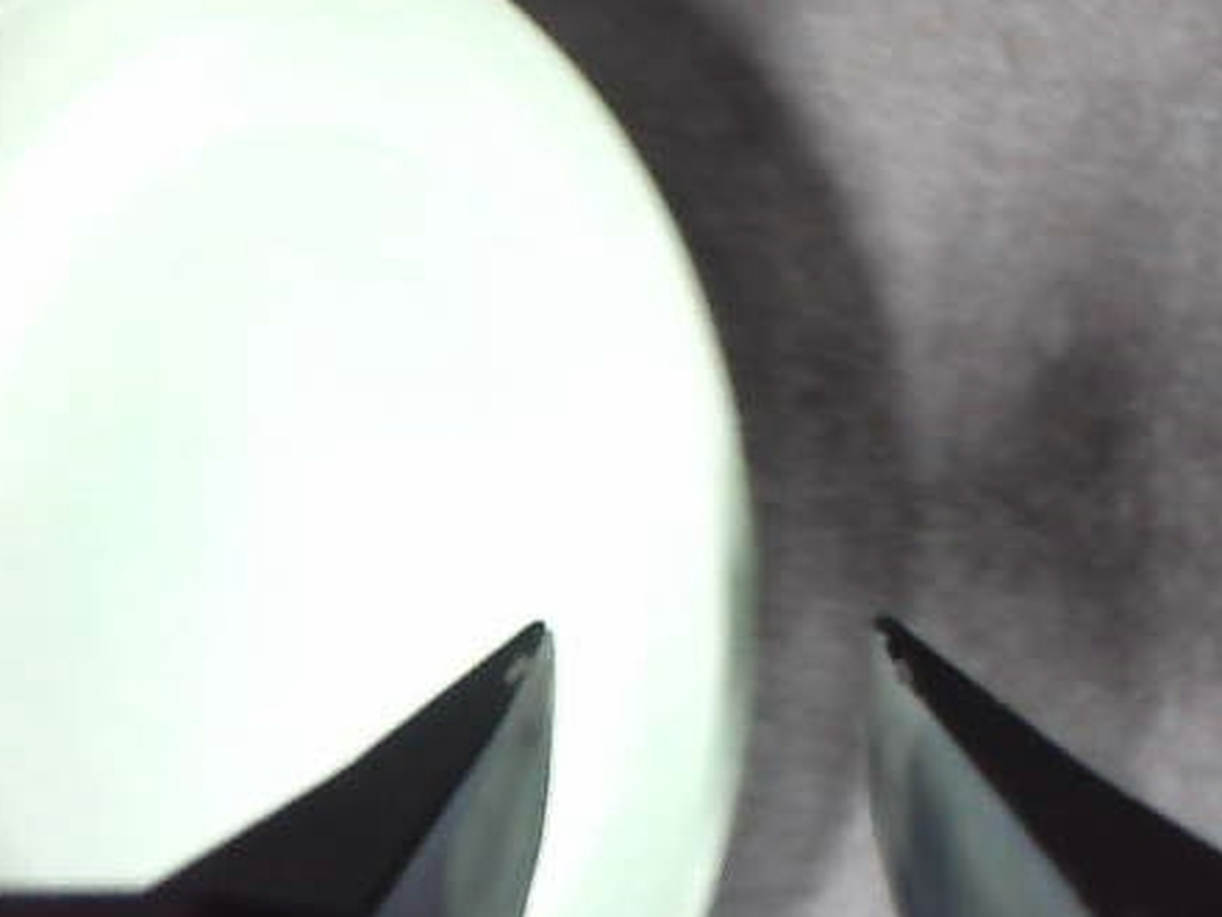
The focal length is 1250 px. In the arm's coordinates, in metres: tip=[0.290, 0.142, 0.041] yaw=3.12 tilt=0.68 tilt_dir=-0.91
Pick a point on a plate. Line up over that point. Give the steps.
Plate: at (268, 359)
Where the gripper would land: (826, 642)
Offset right in the image ≈ -0.092 m
Offset up in the image ≈ 0.042 m
Image right, in the arm's axes = (cos(yaw), sin(yaw)) = (cos(3.12), sin(3.12)) = (-1.000, 0.022)
Image up, in the arm's axes = (-sin(yaw), cos(yaw)) = (-0.022, -1.000)
Move = offset right × image right + offset up × image up = -0.092 × (-1.000, 0.022) + 0.042 × (-0.022, -1.000) = (0.091, -0.044) m
New position = tip + move = (0.290, 0.142) + (0.091, -0.044) = (0.381, 0.098) m
Distance to move = √(0.091² + (-0.044)²) = 0.101 m
Already lined up (within 0.02 m)? 0.101 ≥ 0.02, so no
